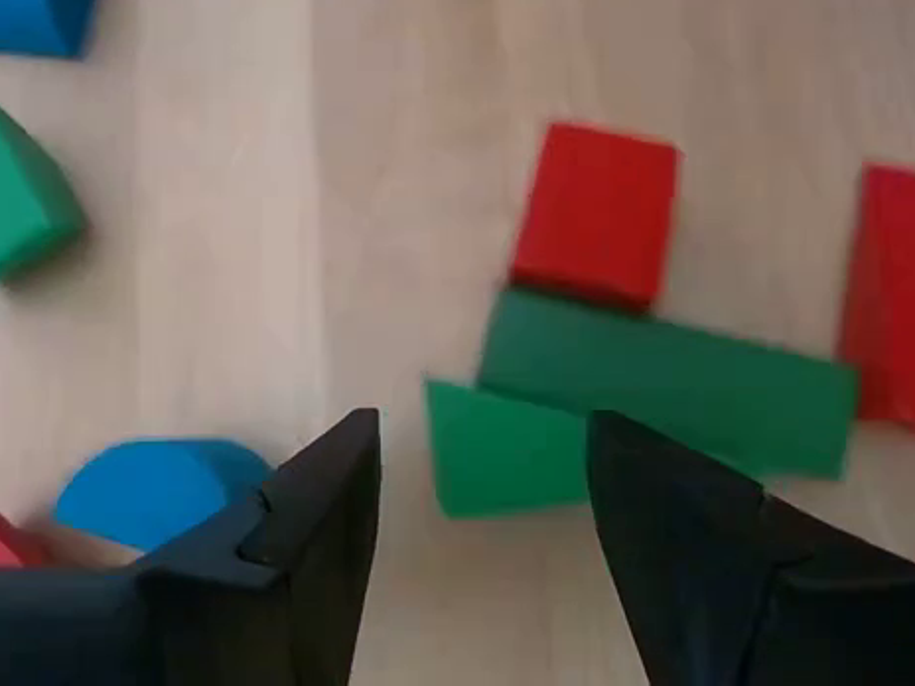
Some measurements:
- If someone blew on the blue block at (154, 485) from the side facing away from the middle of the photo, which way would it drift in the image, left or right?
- right
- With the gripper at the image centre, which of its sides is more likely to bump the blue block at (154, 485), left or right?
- left
